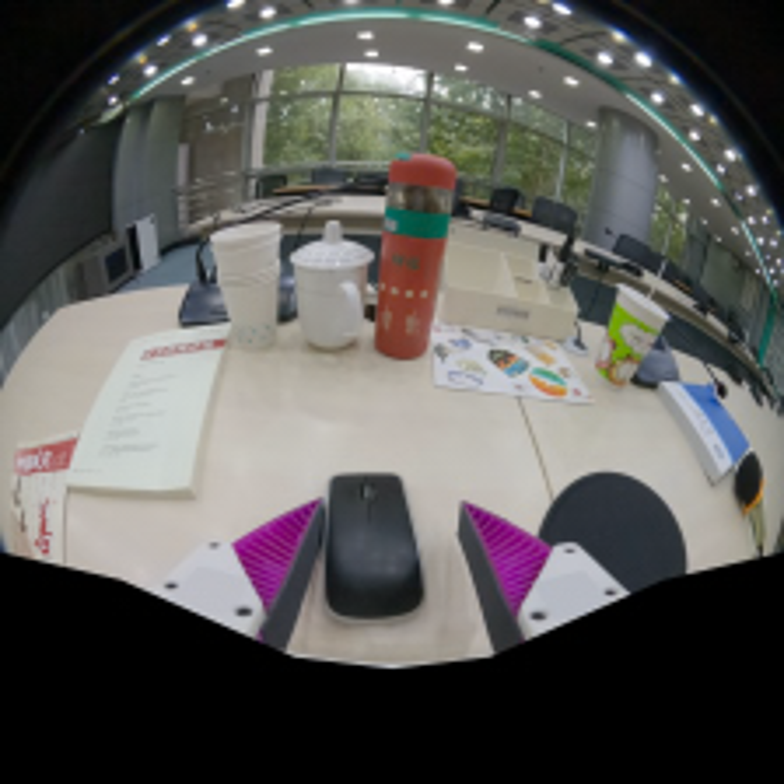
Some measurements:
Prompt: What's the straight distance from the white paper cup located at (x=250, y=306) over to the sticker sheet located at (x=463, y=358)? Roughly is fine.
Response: 26 centimeters

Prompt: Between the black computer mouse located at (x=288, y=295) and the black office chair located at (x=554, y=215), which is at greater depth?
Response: the black office chair

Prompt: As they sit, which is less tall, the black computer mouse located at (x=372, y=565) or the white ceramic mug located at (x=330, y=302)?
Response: the black computer mouse

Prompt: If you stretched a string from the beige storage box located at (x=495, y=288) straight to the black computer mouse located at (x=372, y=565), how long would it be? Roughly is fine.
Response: 41 centimeters

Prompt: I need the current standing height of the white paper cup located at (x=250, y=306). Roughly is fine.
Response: 8 centimeters

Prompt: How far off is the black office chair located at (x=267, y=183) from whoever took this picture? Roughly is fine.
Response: 346 centimeters

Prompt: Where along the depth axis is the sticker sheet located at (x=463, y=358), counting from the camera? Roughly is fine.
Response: 36 centimeters

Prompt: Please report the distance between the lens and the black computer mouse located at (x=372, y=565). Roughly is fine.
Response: 15 centimeters

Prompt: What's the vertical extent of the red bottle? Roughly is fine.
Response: 22 centimeters

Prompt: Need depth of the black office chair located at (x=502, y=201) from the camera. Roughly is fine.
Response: 225 centimeters

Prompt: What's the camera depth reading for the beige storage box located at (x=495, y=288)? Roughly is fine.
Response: 43 centimeters

